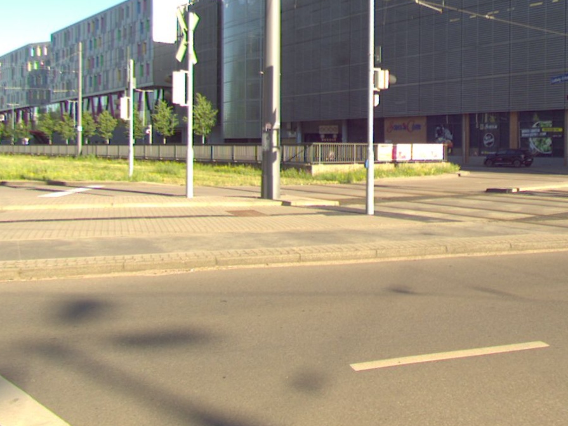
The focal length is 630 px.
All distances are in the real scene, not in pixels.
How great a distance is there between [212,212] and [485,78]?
4770 cm

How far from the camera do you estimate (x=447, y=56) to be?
55876 millimetres

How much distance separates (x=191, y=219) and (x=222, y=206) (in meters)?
1.77

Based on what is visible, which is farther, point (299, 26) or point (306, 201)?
point (299, 26)

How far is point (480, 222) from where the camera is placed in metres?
8.76

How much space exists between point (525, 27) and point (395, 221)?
152ft

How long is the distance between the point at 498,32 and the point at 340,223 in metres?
48.1

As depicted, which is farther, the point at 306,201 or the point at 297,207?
the point at 306,201

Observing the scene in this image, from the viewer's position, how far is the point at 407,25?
64.8 meters

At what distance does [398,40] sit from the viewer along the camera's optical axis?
61.4 metres

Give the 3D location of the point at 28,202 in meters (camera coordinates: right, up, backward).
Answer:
(-4.07, 0.20, -11.18)

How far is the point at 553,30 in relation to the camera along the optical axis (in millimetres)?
46394

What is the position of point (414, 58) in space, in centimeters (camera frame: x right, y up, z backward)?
(1262, 1455, -5955)

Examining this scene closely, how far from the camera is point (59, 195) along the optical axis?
12220 millimetres

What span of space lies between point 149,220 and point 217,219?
3.02ft

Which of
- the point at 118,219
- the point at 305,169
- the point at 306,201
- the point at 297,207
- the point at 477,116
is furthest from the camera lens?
the point at 477,116

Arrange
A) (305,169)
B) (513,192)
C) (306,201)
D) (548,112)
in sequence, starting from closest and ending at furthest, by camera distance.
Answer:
(306,201) → (513,192) → (305,169) → (548,112)

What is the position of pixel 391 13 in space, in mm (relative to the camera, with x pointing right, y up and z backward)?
(11085, 20065, -63329)

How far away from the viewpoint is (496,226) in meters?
8.45

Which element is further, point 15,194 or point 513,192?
point 513,192

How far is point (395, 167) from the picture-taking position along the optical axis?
26.1 m

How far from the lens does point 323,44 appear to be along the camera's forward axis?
71.6 m

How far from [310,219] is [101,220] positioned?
9.34ft
